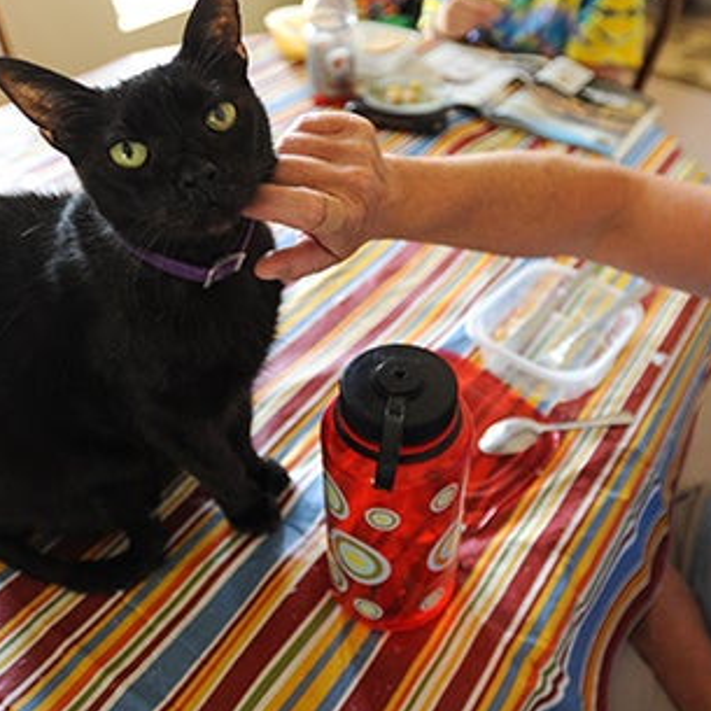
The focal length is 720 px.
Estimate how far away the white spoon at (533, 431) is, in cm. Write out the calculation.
Opposite edges: (479, 450), (629, 413)
Actual size parallel to the image plane ~ 15.4 cm
Size in the image = sqrt((629 - 479)**2 + (450 - 413)**2) = 154 px
Depth = focal length * actual size / size in the image = 720 * 15.4 / 154 = 72.0 cm
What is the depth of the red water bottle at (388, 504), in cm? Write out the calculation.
Opposite edges: (397, 344), (397, 631)
Actual size parallel to the image plane ~ 19.8 cm
Size in the image = 631 - 344 = 287 px
Depth = focal length * actual size / size in the image = 720 * 19.8 / 287 = 49.7 cm
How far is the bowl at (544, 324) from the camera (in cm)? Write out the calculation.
Opposite edges: (493, 289), (611, 368)
Actual size parallel to the image plane ~ 17.3 cm
Size in the image = sqrt((611 - 493)**2 + (368 - 289)**2) = 142 px
Depth = focal length * actual size / size in the image = 720 * 17.3 / 142 = 87.7 cm
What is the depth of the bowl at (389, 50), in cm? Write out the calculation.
Opposite edges: (358, 40), (421, 40)
Actual size parallel to the image plane ~ 12.5 cm
Size in the image = 421 - 358 = 63 px
Depth = focal length * actual size / size in the image = 720 * 12.5 / 63 = 142.9 cm
